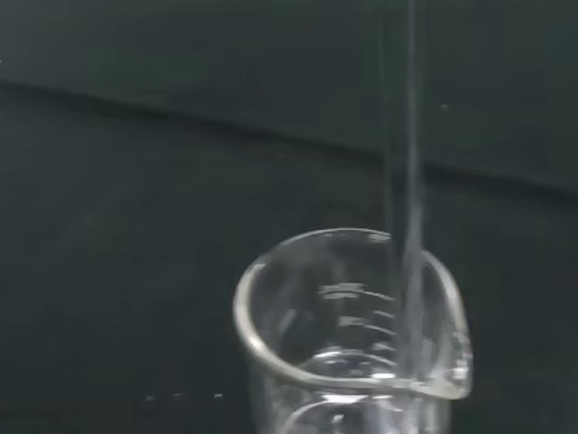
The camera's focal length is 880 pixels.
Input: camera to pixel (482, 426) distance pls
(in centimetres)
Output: 34.3
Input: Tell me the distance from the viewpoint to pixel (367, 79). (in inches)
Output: 21.3
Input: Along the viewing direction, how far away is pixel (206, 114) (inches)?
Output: 20.6
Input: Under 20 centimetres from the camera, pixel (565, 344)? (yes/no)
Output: no
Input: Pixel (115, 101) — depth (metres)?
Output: 0.541
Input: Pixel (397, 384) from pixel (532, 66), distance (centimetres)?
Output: 34.8
